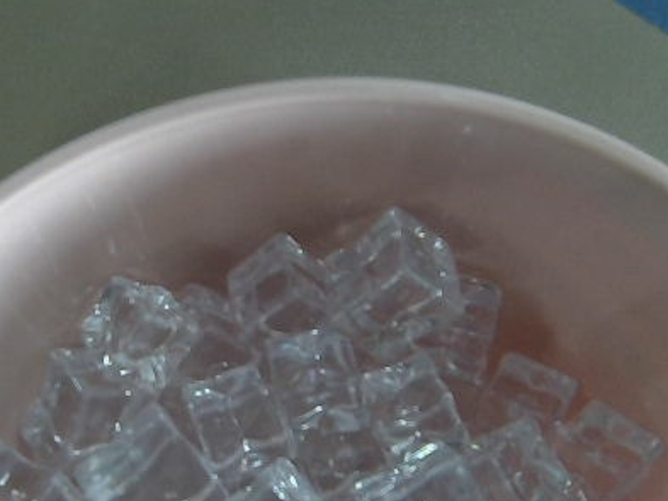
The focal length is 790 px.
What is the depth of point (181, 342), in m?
0.181
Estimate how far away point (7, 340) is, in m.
0.170
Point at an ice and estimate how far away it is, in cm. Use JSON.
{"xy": [281, 286], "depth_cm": 18.0}
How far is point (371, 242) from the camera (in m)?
0.177
